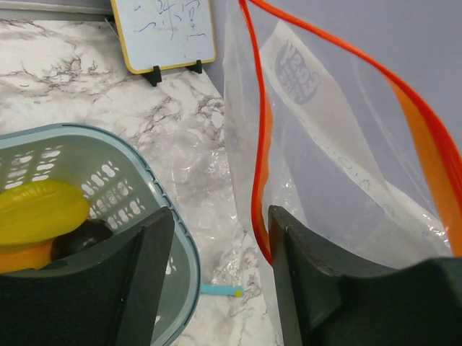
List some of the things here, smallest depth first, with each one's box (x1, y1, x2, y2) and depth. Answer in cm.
- yellow toy fruit: [0, 180, 90, 254]; 25.0 cm
- yellow toy fruit: [0, 239, 53, 274]; 27.1 cm
- gray-green plastic basket: [0, 123, 201, 346]; 27.9 cm
- dark purple toy vegetable: [51, 219, 113, 261]; 28.1 cm
- blue marker: [201, 284, 245, 297]; 50.6 cm
- black easel stand: [142, 60, 203, 87]; 54.9 cm
- clear plastic wrap: [140, 130, 244, 285]; 55.4 cm
- small whiteboard: [111, 0, 215, 74]; 56.8 cm

